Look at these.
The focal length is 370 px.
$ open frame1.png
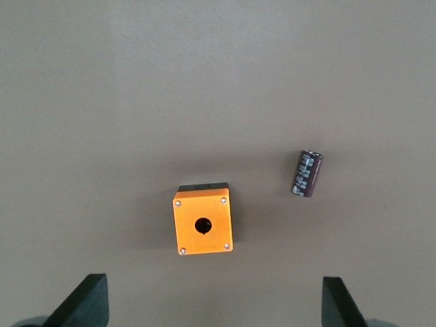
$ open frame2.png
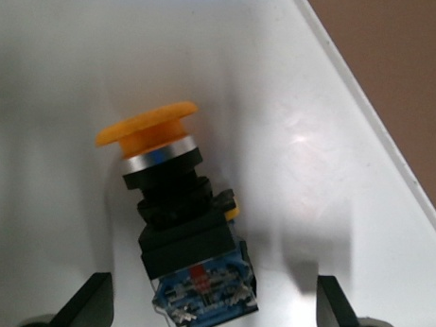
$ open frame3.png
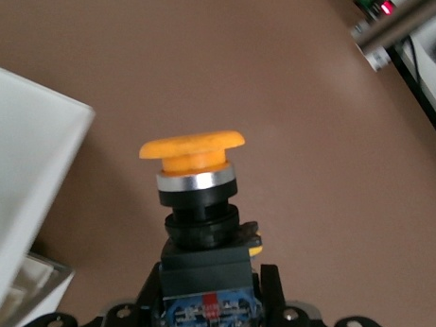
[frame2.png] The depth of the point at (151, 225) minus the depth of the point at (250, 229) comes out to -0.9 inches.
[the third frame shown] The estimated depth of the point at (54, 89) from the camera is 21.3 inches.
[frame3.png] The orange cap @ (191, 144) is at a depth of 4.9 inches.
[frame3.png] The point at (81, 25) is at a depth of 21.5 inches.
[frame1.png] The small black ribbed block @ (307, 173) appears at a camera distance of 19.6 inches.
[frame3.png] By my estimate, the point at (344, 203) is 22.7 inches from the camera.
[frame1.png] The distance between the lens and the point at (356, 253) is 21.6 inches.
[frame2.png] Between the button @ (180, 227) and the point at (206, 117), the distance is 1.9 inches.
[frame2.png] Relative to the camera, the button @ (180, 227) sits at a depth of 5.2 inches.
